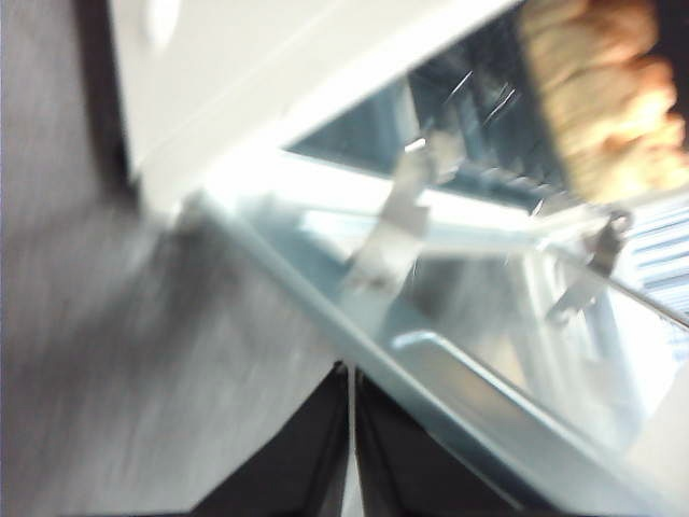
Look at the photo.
Measured from the camera, is point (294, 390) farther than point (55, 329)?
Answer: yes
Please tell me the depth of point (57, 113) as seen from the camera. Measure in m.
Answer: 0.163
How do point (383, 451) and point (30, 190) compare, which is closer to the camera?
Answer: point (383, 451)
Any idea how far point (57, 113) is from point (30, 190), in m?
Answer: 0.030
